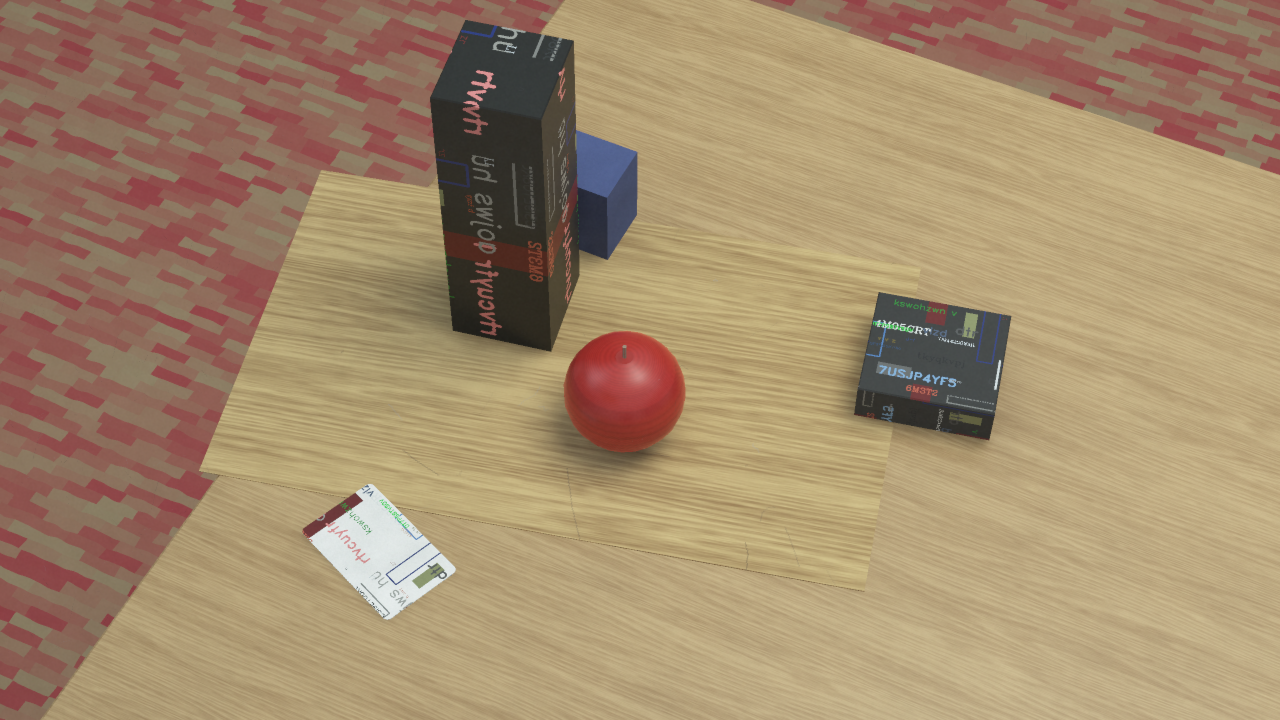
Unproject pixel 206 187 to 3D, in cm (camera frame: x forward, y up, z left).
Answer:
(273.3, 21.3, 53.5)

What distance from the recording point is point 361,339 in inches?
56.81

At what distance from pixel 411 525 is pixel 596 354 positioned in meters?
0.154

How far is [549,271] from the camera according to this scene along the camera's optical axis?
54.23 inches

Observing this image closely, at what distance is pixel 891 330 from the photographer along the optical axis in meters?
1.413

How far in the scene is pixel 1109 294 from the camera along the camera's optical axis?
1.471 m

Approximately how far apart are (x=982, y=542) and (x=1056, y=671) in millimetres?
96

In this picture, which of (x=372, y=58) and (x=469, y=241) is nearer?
(x=469, y=241)

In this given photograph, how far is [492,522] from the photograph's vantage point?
4.448ft

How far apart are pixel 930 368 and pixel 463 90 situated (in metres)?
0.347

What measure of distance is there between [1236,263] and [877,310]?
25.9 centimetres

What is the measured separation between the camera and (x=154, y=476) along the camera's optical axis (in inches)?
97.10

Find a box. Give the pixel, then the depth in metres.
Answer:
(508, 182), 1.317 metres

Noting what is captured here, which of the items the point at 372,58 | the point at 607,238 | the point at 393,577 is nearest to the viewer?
the point at 393,577

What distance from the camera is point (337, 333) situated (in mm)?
1446

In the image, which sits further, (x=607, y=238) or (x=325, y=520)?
(x=607, y=238)

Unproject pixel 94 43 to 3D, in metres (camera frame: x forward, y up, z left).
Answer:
(2.887, 0.413, 0.712)

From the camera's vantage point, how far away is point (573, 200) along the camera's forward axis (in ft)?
4.607
